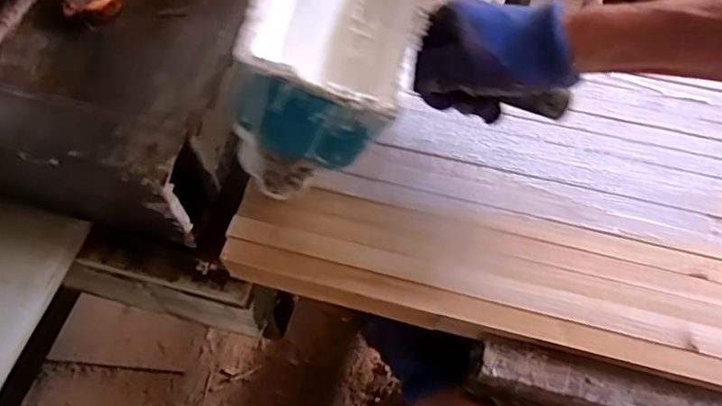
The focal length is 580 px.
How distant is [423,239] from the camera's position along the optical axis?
0.45 meters

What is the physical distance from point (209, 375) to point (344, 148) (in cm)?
103.3

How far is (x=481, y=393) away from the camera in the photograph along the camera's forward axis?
0.44 meters

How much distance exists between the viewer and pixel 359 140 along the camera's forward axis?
36.1 centimetres

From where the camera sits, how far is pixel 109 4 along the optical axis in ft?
1.94

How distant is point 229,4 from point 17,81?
248 mm

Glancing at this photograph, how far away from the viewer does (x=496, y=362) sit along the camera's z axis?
1.383ft

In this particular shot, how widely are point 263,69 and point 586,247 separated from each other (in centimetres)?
27.8

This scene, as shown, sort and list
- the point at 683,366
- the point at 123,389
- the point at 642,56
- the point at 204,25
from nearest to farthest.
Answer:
1. the point at 642,56
2. the point at 683,366
3. the point at 204,25
4. the point at 123,389

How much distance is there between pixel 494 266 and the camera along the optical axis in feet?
1.42

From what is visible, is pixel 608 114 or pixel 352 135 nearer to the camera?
pixel 352 135

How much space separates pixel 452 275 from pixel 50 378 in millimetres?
1193

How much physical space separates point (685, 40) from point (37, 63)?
1.832 feet

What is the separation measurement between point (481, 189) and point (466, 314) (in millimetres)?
103

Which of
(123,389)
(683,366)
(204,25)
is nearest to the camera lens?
(683,366)

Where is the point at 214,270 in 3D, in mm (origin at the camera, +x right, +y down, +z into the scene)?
(-126, 58, 504)

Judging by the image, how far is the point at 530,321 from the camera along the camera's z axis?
41.8 cm

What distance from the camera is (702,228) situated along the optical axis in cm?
44.8

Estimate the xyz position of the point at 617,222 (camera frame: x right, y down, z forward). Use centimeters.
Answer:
(20.1, 1.5, 44.9)

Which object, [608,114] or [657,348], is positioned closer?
[657,348]

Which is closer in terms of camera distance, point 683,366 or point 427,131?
point 683,366

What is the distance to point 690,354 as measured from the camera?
40.4 cm

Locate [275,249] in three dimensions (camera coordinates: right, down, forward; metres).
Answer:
(-0.065, 0.036, 0.446)
